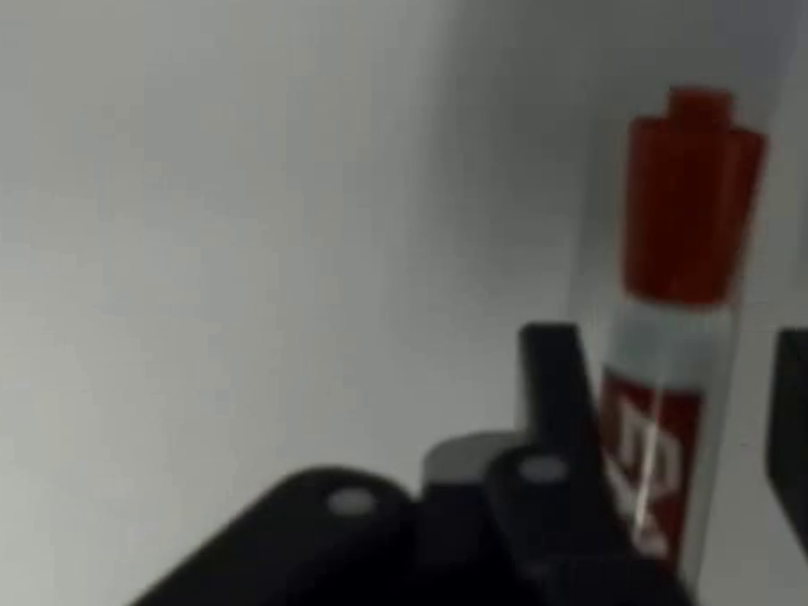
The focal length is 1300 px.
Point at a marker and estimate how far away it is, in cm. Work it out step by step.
Location: (691, 157)
Edges: (614, 321), (731, 340)
Apparent span = √((731 - 614)² + (340 - 321)²) = 119 px
True span ≈ 1.6 cm
Depth = focal length · true span / apparent span = 1300 · 1.6 / 119 = 17.5 cm
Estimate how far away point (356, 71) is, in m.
0.18
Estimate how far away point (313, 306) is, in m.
0.19
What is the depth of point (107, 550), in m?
0.20
